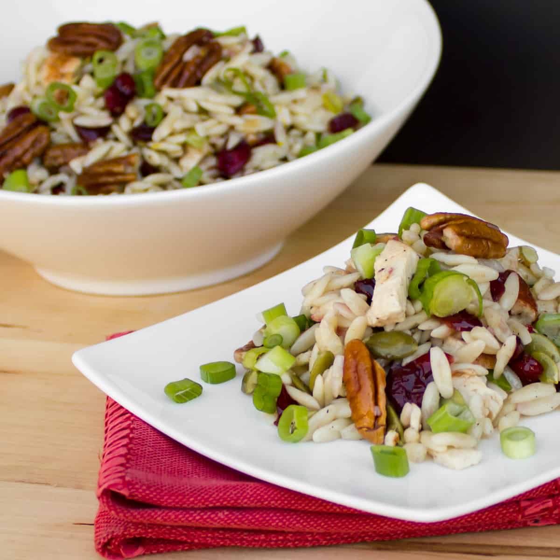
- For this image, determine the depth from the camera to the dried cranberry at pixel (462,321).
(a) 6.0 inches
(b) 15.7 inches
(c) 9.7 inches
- b
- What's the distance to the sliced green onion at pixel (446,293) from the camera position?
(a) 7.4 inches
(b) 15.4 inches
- b
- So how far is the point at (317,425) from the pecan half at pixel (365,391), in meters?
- 0.017 meters
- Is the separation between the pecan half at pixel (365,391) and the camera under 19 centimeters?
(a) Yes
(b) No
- b
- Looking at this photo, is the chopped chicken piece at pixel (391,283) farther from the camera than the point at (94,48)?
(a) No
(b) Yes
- a
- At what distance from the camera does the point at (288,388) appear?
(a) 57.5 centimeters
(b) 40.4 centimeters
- b
